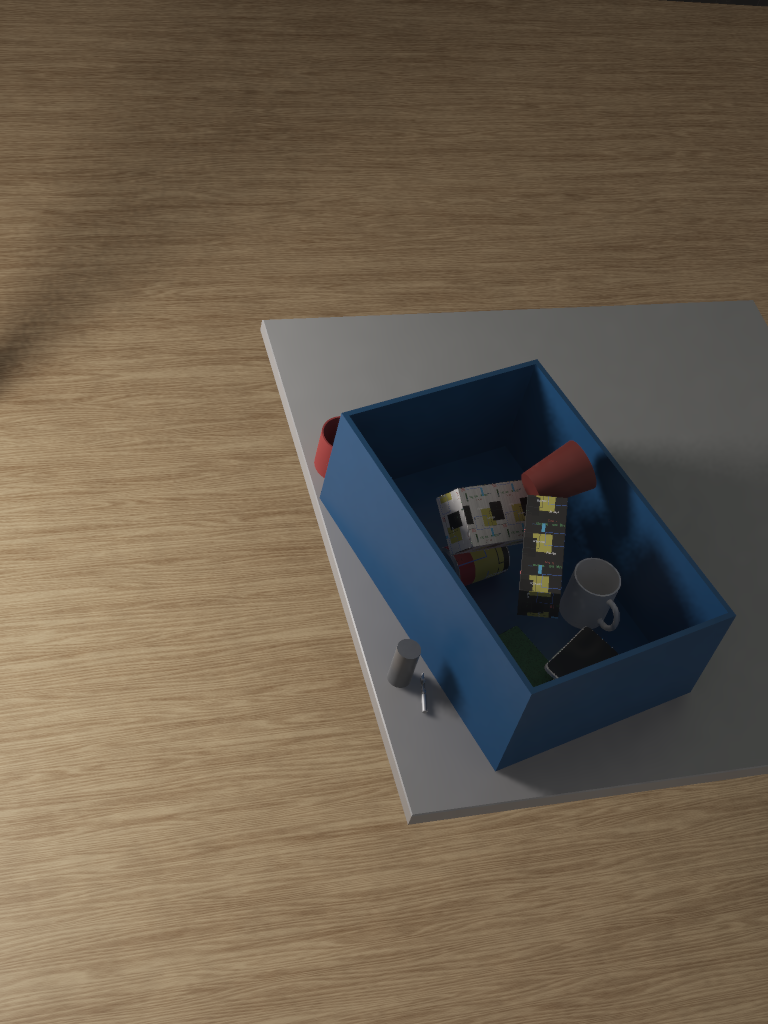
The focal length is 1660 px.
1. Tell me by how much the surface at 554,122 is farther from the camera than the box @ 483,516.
Depth difference is 2.44 meters.
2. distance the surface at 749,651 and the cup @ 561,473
~0.48 meters
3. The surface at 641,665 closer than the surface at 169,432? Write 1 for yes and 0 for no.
1
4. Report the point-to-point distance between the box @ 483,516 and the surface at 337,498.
Close to 0.27 meters.
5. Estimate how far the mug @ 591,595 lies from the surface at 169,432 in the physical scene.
Looks like 1.57 meters.
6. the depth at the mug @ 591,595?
The depth is 2.77 meters.
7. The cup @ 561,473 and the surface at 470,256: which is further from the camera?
The more distant is the surface at 470,256.
